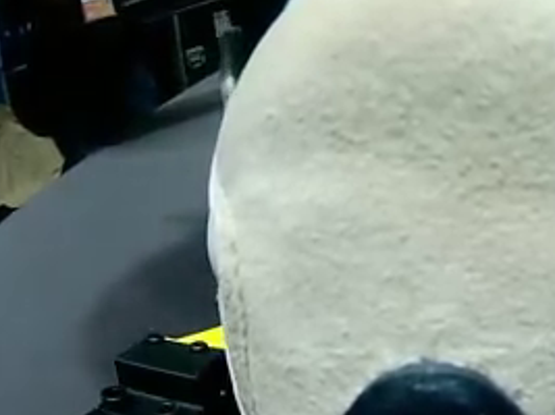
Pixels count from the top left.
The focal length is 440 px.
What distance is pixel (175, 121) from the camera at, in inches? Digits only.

19.1

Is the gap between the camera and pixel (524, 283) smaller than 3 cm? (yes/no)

no

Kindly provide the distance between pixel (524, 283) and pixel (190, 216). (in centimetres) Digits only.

23.8

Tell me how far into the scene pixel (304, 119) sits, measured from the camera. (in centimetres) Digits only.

6.0

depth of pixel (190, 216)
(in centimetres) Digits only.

27.2

